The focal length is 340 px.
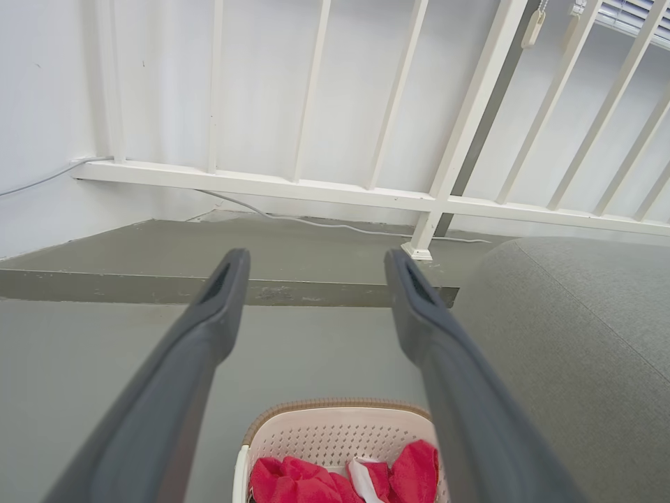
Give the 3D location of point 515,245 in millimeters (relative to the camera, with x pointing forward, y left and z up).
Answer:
(642, -322, 11)

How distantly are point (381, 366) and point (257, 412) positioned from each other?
0.28 meters

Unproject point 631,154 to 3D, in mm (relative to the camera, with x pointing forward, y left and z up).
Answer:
(1010, -845, 276)

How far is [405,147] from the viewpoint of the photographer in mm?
1065

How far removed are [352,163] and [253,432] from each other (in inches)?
33.19

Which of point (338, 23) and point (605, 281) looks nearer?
point (605, 281)

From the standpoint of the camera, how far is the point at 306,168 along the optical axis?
1043 mm

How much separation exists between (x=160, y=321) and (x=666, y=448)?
0.79 metres

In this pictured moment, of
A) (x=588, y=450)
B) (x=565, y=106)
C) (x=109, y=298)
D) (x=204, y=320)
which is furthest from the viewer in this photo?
(x=565, y=106)

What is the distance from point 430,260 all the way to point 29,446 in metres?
0.94

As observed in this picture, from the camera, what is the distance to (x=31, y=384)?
0.52m

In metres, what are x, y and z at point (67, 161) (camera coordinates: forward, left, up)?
(0.634, 0.542, 0.182)

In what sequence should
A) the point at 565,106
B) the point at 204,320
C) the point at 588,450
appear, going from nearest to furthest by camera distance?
the point at 204,320 < the point at 588,450 < the point at 565,106

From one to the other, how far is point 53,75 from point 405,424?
2.713 ft

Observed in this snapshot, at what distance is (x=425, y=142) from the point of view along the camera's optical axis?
1066 mm

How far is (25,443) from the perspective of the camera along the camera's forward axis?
1.466 feet

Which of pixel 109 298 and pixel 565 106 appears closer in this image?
pixel 109 298

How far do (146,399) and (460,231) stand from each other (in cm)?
126.3

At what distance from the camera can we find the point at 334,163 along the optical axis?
106.3 cm

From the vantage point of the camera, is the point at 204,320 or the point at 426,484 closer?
the point at 204,320

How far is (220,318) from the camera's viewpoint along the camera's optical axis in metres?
0.08

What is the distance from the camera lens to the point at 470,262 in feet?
3.46

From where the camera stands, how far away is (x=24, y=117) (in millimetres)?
536
